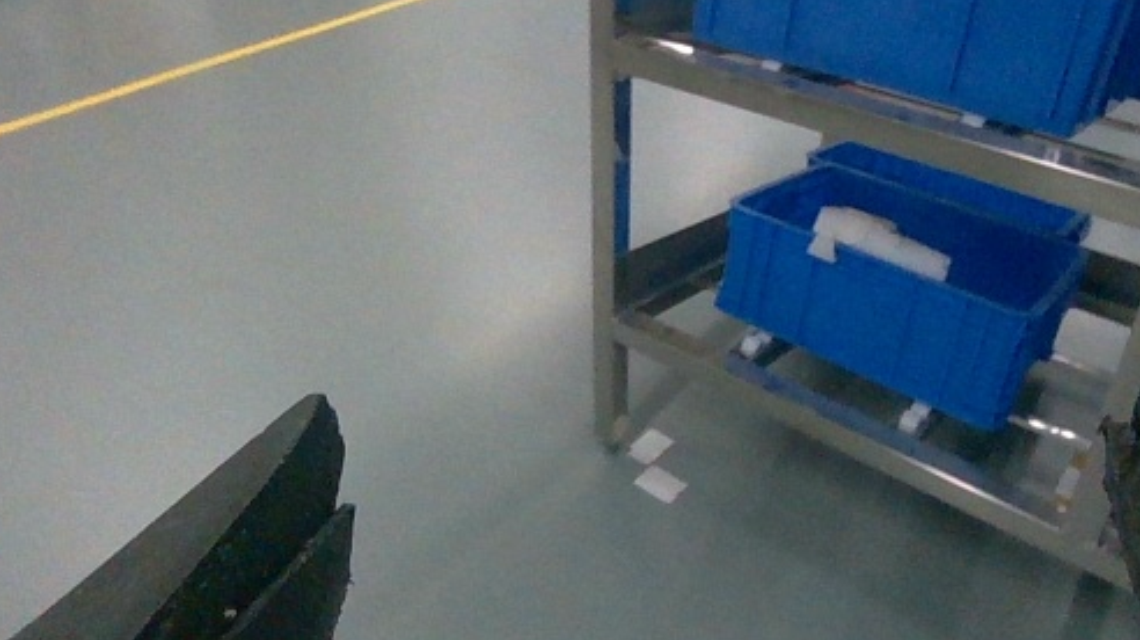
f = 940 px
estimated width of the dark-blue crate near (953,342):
43.0 cm
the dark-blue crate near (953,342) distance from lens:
112.8 cm
